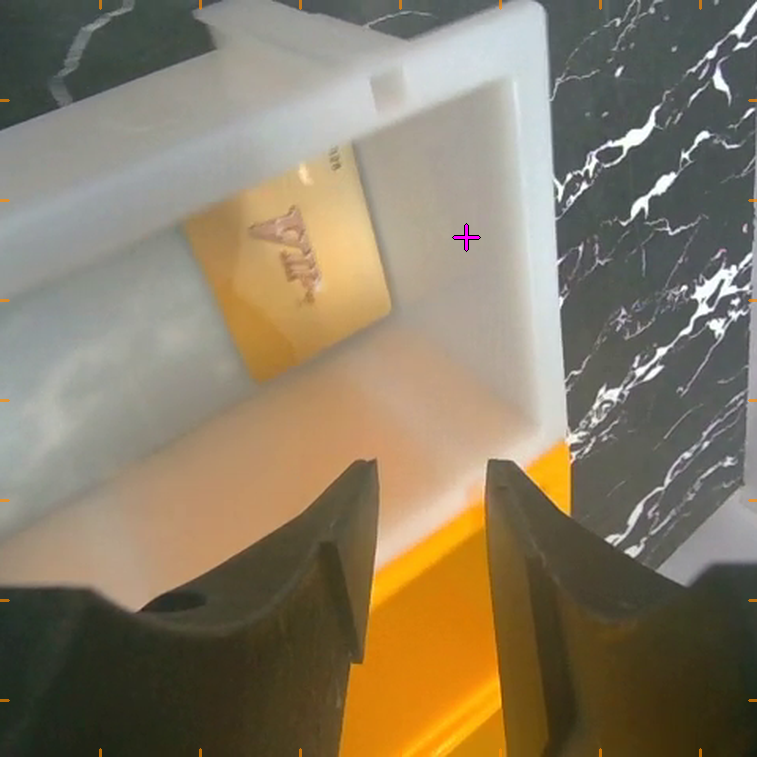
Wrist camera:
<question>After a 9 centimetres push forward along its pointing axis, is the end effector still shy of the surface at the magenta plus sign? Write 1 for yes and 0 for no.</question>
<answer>0</answer>
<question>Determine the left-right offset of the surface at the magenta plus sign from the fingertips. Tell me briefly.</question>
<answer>Roughly 0.9 centimetres right.</answer>
